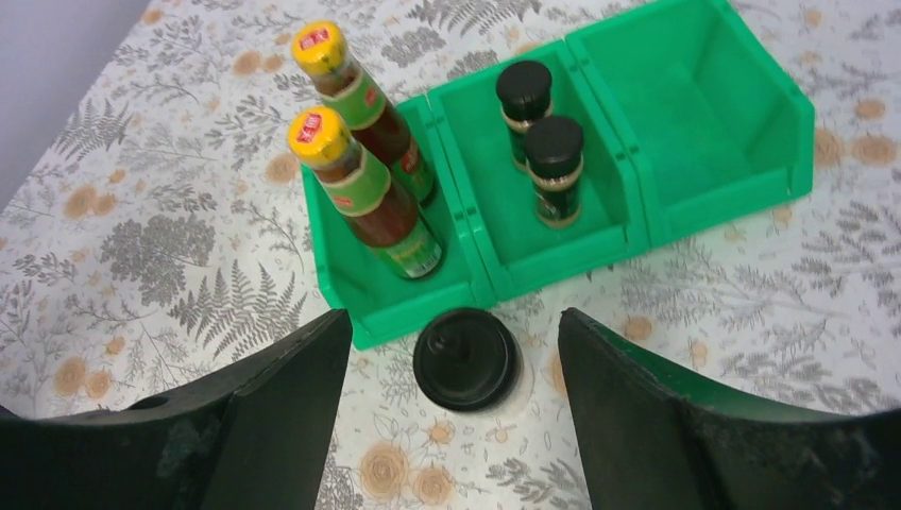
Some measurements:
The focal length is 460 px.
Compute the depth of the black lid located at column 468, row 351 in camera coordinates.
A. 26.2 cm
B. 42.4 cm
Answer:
A
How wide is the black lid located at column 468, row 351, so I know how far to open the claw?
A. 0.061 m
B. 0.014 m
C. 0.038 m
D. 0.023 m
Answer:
A
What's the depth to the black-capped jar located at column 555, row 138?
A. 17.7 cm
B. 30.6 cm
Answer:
B
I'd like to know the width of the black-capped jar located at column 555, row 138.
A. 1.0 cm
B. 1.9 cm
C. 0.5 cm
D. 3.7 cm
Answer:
D
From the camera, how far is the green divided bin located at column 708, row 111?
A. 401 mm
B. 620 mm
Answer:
A
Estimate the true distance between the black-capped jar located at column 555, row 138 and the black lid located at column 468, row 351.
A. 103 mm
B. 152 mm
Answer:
B
